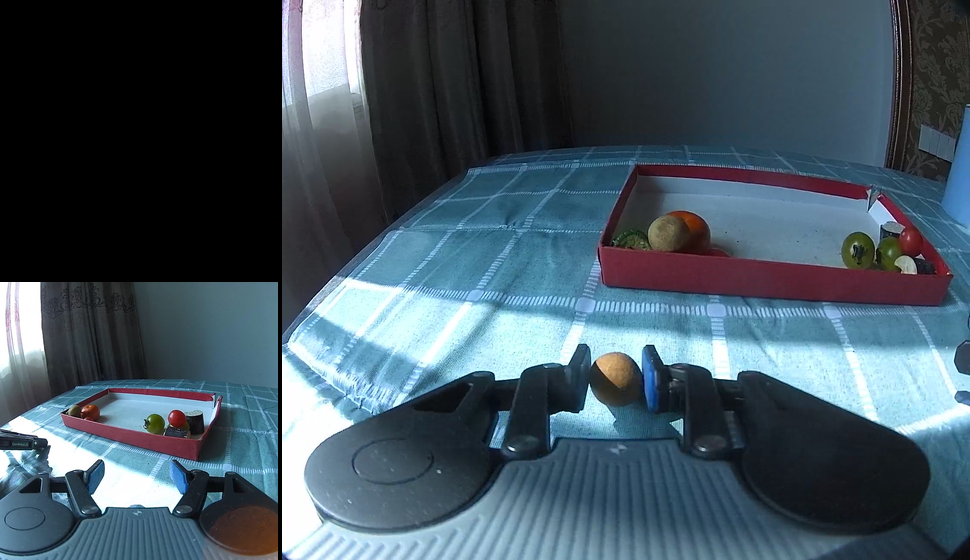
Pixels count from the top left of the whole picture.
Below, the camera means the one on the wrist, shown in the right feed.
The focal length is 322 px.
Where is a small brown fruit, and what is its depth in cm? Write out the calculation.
Pixel: (616, 376)
Opposite edges: (616, 352), (616, 407)
Span in the image = 407 - 352 = 55 px
Physical span: about 2.3 cm
Distance from the camera = focal length * physical span / span in the image = 322 * 2.3 / 55 = 13.5 cm
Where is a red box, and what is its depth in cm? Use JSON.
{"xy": [772, 283], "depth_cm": 20.2}
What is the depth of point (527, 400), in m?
0.079
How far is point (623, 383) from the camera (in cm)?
12.4
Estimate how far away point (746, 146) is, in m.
1.032
